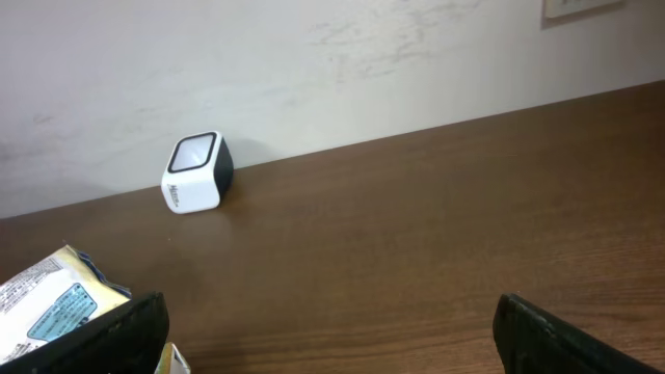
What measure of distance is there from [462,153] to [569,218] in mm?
187

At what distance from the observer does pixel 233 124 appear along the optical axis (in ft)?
1.994

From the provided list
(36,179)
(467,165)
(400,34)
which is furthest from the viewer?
(36,179)

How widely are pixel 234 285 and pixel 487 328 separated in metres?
0.251

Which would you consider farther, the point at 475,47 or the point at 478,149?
the point at 475,47

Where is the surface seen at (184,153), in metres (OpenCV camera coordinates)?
(-0.239, -0.054, 0.555)

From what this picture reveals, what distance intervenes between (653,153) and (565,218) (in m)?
0.172

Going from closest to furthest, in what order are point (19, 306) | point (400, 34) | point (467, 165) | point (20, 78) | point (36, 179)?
point (19, 306), point (467, 165), point (400, 34), point (20, 78), point (36, 179)

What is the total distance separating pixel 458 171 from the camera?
0.458 metres

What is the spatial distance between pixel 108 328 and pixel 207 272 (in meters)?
0.348

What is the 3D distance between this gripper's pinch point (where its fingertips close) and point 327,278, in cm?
25.5

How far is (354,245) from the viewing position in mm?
377

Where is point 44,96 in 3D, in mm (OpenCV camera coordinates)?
(-503, -158, 588)

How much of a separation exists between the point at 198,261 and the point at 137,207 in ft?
0.857

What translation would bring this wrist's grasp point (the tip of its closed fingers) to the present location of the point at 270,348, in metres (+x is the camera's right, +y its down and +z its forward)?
(-0.050, 0.105, 0.192)

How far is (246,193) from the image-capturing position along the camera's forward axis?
0.550 meters

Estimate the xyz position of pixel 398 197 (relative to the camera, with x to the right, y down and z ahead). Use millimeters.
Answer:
(89, 16, 437)

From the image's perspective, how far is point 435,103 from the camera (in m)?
0.584

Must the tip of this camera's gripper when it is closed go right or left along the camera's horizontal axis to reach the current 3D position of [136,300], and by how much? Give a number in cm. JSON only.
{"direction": "left", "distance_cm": 4.8}

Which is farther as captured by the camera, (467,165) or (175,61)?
(175,61)

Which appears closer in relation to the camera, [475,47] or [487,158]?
[487,158]

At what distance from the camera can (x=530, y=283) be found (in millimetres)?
283

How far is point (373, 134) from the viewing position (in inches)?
24.19

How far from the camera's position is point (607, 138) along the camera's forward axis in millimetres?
444

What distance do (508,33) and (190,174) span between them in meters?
0.543

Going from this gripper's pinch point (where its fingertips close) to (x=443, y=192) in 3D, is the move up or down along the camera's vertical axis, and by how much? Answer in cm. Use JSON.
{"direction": "up", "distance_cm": 2.6}

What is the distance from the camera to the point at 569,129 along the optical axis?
488mm
